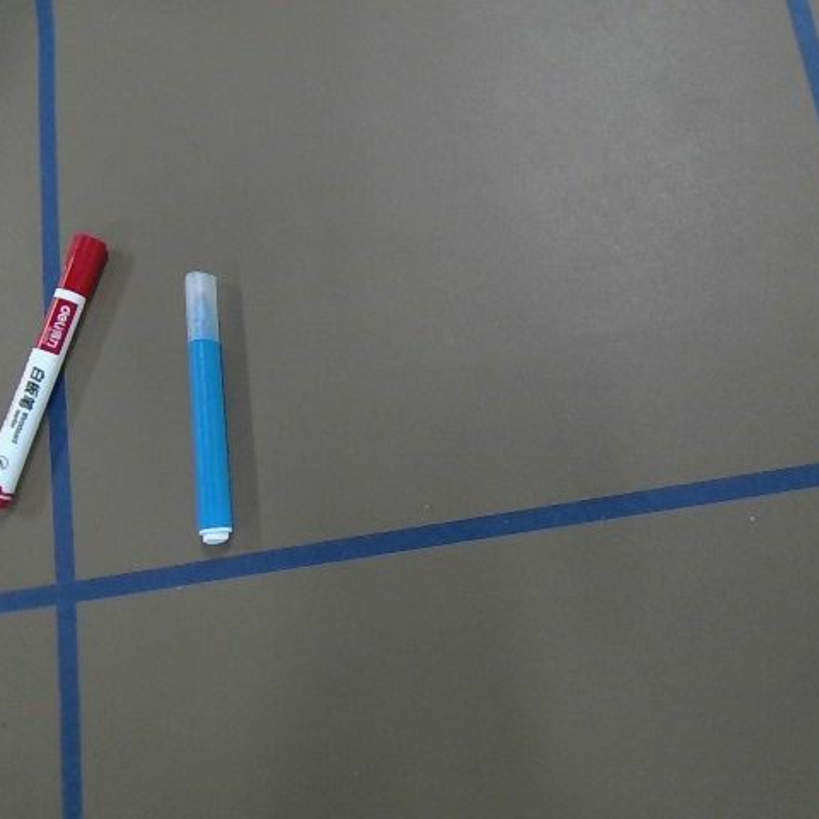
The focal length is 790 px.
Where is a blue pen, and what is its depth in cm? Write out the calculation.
Location: (202, 311)
Endpoints: (200, 271), (216, 542)
Size in pixels = sqrt((216 - 200)^2 + (542 - 271)^2) = 271 px
Actual size: about 13.4 cm
Depth = focal length * actual size / size in pixels = 790 * 13.4 / 271 = 39.1 cm
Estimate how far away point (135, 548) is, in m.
0.378
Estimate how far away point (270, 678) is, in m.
0.355
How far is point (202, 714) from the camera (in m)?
0.356
